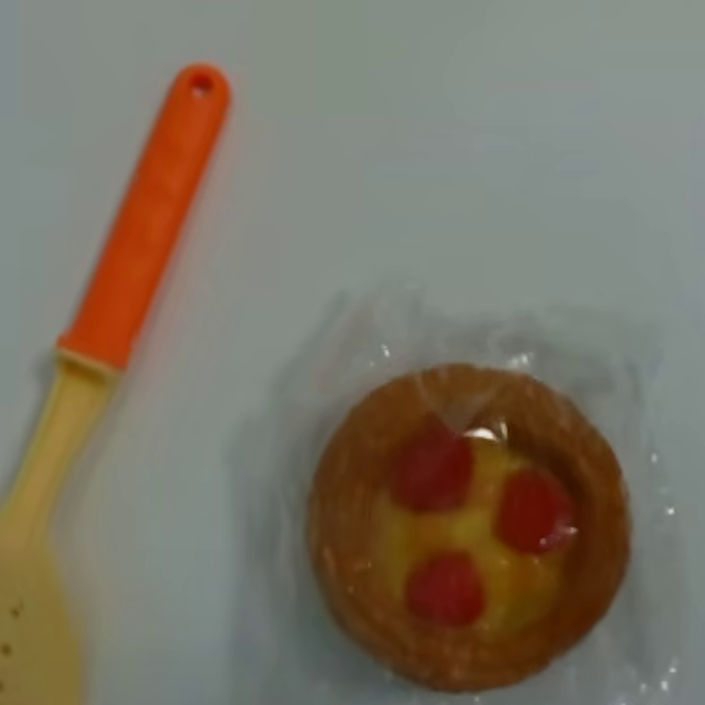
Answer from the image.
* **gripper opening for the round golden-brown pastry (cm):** 7.4
